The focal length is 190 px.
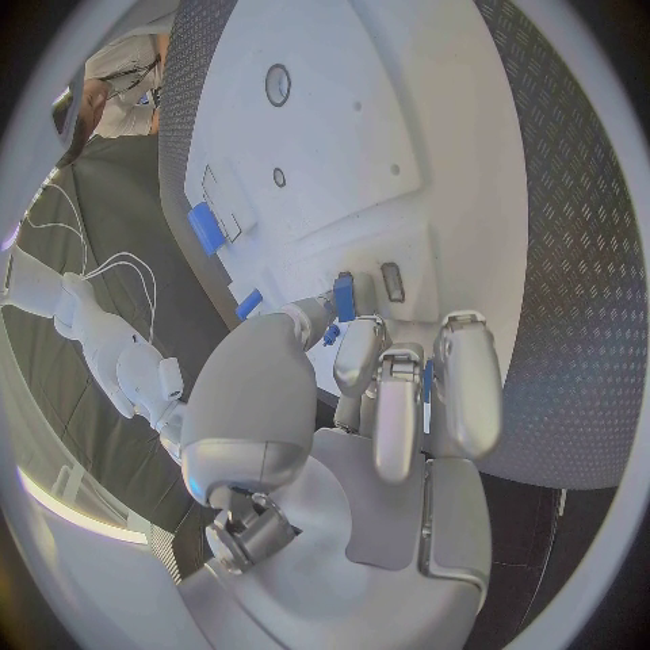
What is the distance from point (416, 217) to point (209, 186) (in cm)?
20.4

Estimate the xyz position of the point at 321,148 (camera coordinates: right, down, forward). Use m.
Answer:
(-0.003, -0.084, 0.088)

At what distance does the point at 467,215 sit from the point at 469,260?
20 millimetres

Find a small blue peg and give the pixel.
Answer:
(345, 297)

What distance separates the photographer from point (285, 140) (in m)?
0.097

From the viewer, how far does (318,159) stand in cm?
9.3

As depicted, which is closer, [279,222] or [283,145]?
[283,145]

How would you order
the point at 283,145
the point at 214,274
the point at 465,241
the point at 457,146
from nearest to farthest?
the point at 457,146 → the point at 465,241 → the point at 283,145 → the point at 214,274

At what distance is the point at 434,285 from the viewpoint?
0.319ft

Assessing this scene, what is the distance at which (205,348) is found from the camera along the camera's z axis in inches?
35.07

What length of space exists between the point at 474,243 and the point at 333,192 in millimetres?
84

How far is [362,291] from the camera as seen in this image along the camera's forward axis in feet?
0.392

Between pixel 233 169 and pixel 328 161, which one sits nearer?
pixel 328 161

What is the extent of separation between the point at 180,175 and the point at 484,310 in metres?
0.456

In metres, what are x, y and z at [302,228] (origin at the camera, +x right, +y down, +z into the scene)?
(-0.019, -0.062, 0.136)

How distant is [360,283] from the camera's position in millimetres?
120

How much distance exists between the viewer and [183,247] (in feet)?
1.584

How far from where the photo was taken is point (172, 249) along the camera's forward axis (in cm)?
70.7
